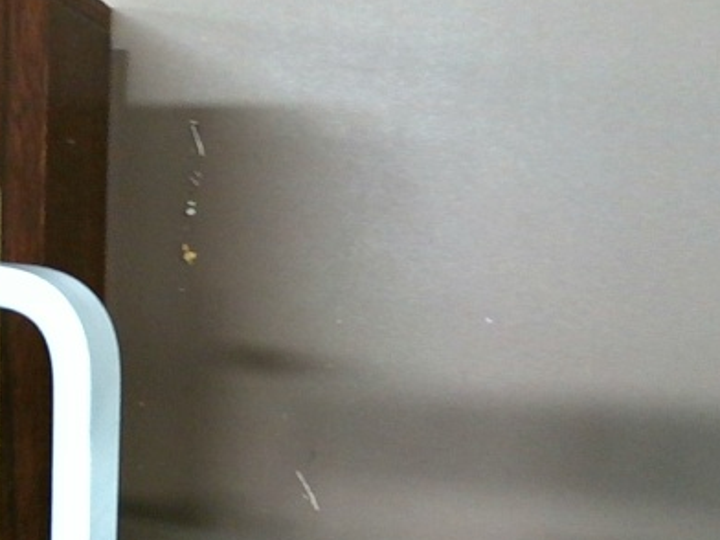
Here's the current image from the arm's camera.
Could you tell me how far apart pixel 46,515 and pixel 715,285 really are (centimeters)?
about 22.2 centimeters
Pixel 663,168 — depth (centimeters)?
about 24.6 centimeters
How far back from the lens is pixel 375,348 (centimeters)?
about 26.5 centimeters
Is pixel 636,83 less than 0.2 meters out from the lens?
no
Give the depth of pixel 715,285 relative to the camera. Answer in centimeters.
about 24.4 centimeters
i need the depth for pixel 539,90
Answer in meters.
about 0.252 meters
